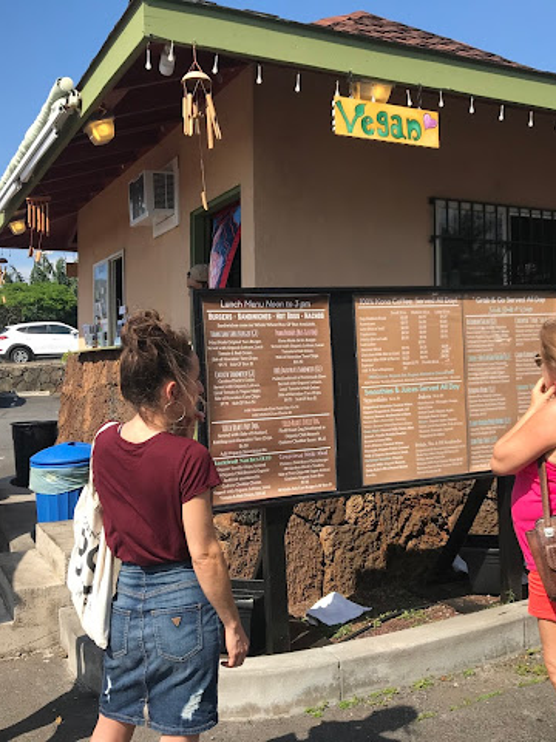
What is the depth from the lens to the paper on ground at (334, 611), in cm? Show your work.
Opposite edges: (306, 613), (370, 609)
Physical size across the line of sight ≈ 39.6 cm
Size in pixels = √((370 - 306)² + (613 - 609)²) = 64 px
Focal length ≈ 720 px
Depth = focal length × physical size / size in pixels = 720 × 39.6 / 64 = 445.5 cm
